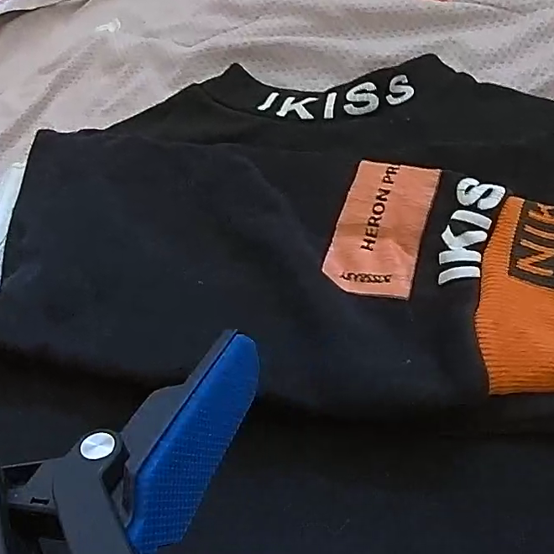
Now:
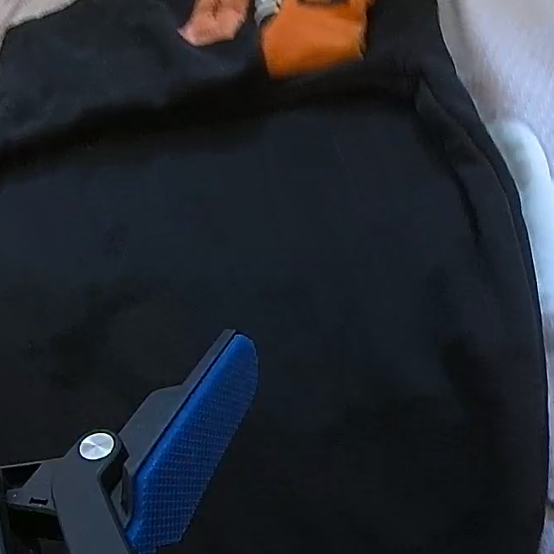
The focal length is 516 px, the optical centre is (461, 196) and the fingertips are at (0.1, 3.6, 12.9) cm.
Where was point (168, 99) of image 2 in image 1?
[319, 400]
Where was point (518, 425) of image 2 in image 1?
out of view
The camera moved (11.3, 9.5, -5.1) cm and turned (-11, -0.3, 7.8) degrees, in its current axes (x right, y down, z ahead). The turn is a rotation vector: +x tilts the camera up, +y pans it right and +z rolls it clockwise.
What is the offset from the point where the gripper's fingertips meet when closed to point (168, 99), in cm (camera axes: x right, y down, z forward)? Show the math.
Match in image 1: (319, 400)
Lens distortion: too large to triangulate
Estimated depth ~ 23.4 cm
Right of the camera ~ -15.3 cm
Down from the camera ~ -5.0 cm
Offset = (right, down, depth) - fingertips = (-15.3, -5.0, 23.4) - (0.1, 3.6, 12.9) = (-15.4, -8.6, 10.5) cm
Is that point where the fingertips would close? no
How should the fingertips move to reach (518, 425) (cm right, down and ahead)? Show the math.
Match in image 1: out of view, so can't triangulate
Estimated depth ~ 14.9 cm
Right of the camera ~ 1.8 cm
Down from the camera ~ 7.2 cm
Offset = (right, down, depth) - fingertips = (1.8, 7.2, 14.9) - (0.1, 3.6, 12.9) = (1.7, 3.6, 2.0) cm
Is that point where the fingertips would close? no
